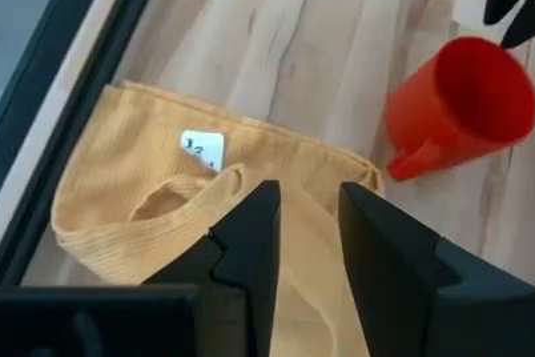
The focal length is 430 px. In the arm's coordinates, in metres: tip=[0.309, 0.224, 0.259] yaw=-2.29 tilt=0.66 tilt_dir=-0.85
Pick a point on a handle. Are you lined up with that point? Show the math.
Handle: at (411, 164)
Spot straight below the gripper: (256, 240)
Error right in the picture: about 0.125 m
Error up in the picture: about 0.059 m
Picture right, in the arm's axes = (cos(yaw), sin(yaw)) = (cos(-2.29), sin(-2.29)) = (-0.659, -0.752)
Picture up, in the arm's axes = (-sin(yaw), cos(yaw)) = (0.752, -0.659)
Move = error right * picture right + error up * picture up = 0.125 * (-0.659, -0.752) + 0.059 * (0.752, -0.659) = (-0.038, -0.133) m
Target = tip + move = (0.309, 0.224) + (-0.038, -0.133) = (0.271, 0.091) m
Length of the move = sqrt((-0.038)^2 + (-0.133)^2) = 0.138 m
Lined up (within 0.02 m)? 0.138 >= 0.02, so no
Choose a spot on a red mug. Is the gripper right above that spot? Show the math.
Red mug: at (462, 108)
Spot straight below the gripper: (256, 240)
Error right in the picture: about 0.182 m
Error up in the picture: about 0.113 m
Picture right, in the arm's axes = (cos(yaw), sin(yaw)) = (cos(-2.29), sin(-2.29)) = (-0.659, -0.752)
Picture up, in the arm's axes = (-sin(yaw), cos(yaw)) = (0.752, -0.659)
Move = error right * picture right + error up * picture up = 0.182 * (-0.659, -0.752) + 0.113 * (0.752, -0.659) = (-0.035, -0.211) m
Target = tip + move = (0.309, 0.224) + (-0.035, -0.211) = (0.274, 0.013) m
Length of the move = sqrt((-0.035)^2 + (-0.211)^2) = 0.214 m
Lined up (within 0.02 m)? 0.214 >= 0.02, so no
